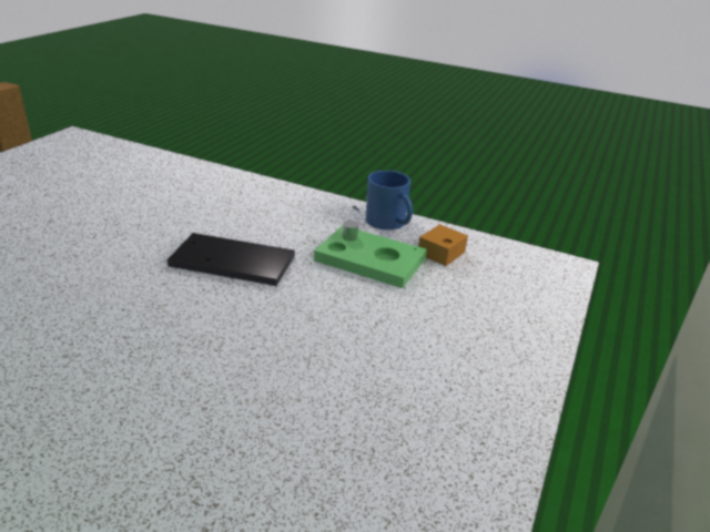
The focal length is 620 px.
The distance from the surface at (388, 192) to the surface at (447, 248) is 16 centimeters.
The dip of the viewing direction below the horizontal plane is 32°.
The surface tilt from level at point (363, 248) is 0°.
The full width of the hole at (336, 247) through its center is 3 centimeters.
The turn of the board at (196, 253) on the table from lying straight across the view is 13°.
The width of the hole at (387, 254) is 4 centimeters.
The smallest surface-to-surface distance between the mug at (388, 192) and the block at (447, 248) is 4 centimeters.
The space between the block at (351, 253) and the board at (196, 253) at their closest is 3 centimeters.
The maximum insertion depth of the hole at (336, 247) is 1 centimeter.
